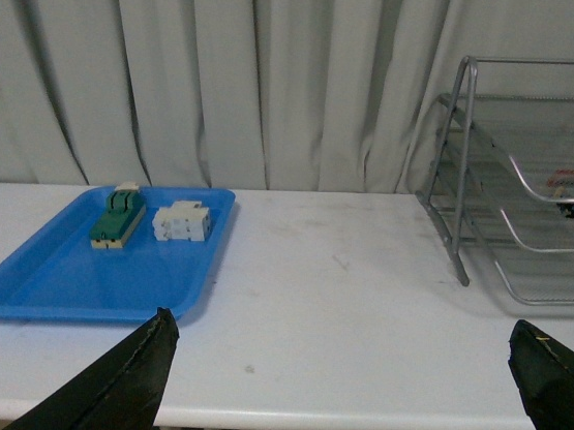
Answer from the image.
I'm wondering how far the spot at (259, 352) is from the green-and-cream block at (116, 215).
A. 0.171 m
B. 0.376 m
B
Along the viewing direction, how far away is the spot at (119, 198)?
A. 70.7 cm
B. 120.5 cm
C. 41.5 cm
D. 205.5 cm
A
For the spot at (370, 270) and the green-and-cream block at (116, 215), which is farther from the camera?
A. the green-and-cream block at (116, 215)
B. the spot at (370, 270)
A
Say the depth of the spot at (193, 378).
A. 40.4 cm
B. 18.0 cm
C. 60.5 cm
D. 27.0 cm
A
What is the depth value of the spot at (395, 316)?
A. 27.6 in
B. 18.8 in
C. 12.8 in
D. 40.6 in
B
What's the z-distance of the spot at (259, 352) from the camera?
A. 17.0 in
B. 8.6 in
A
